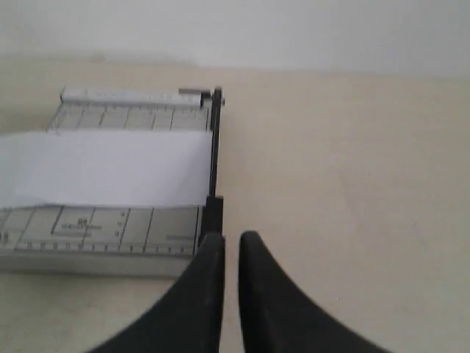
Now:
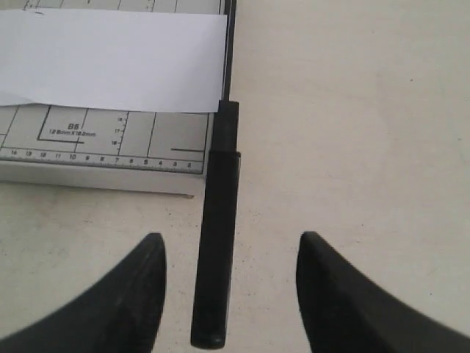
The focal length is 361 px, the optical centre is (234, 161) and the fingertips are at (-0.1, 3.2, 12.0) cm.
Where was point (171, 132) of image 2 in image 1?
[166, 223]
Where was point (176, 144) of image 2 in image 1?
[171, 233]
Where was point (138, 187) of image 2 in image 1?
[136, 272]
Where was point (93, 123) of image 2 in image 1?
[99, 219]
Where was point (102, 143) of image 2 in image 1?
[106, 235]
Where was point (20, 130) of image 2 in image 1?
[37, 226]
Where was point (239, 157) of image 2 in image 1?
[224, 240]
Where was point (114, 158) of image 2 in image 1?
[117, 246]
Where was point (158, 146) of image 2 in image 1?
[155, 235]
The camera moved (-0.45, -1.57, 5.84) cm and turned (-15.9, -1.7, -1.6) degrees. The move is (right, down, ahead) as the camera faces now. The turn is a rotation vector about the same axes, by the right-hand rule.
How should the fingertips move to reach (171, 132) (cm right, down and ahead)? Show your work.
In image 1: (166, 223)
Lens distortion: small
Corrected for the turn = (166, 223) rotated by (15.9, 1.7, 1.6) degrees = (177, 120)
Disparity in y = 120 − 132 = -12 px
Pixels from centre = 120 − 161 = -41 px
Depth = (focal length × move down − pixels from centre × move ahead) / disparity = (361 × (-1.57) − (-41) × 5.84) / (-12) = (-566.77 − (-239.44)) / (-12) = -327.33 / (-12) = 27.3 cm
Right of the camera = (x − centre x) × depth / focal length = (171 − 234) × 27.3 / 361 = -4.8 cm
Down from the camera = (y − centre y) × depth / focal length = (132 − 161) × 27.3 / 361 = -2.2 cm
From the fingertips = (right, down, depth) − fingertips = (-4.8, -2.2, 27.3) − (-0.1, 3.2, 12.0) = (-4.7, -5.4, 15.3) cm
Between the fingers? no
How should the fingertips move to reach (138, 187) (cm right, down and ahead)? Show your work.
In image 1: (136, 272)
Lens distortion: small, but the parallax is too slight for a reliable depth
Estimated depth ≈ 27.2 cm
Right of the camera = (x − centre x) × depth / focal length = (138 − 234) × 27.2 / 361 = -7.2 cm
Down from the camera = (y − centre y) × depth / focal length = (187 − 161) × 27.2 / 361 = 2.0 cm
From the fingertips = (right, down, depth) − fingertips = (-7.2, 2.0, 27.2) − (-0.1, 3.2, 12.0) = (-7.1, -1.2, 15.2) cm
Between the fingers? no
